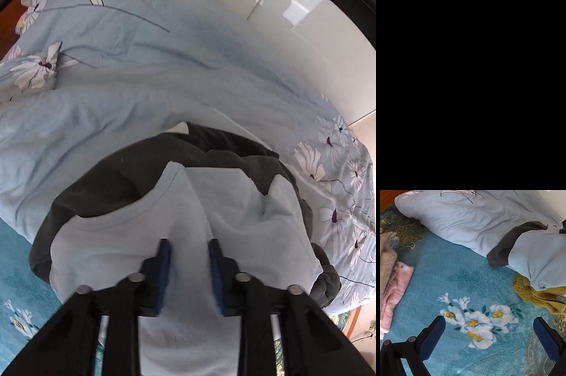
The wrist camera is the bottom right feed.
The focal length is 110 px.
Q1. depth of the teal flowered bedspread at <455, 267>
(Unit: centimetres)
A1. Close to 31.8 centimetres.

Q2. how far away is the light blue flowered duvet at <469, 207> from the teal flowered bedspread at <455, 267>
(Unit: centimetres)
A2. approx 20.3 centimetres

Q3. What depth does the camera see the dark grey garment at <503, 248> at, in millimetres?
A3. About 282 millimetres.

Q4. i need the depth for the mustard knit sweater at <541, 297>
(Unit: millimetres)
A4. The camera is 274 millimetres from the mustard knit sweater at <541, 297>.

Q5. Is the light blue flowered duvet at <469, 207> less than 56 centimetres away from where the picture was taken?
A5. yes

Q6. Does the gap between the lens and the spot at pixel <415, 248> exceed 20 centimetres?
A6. yes

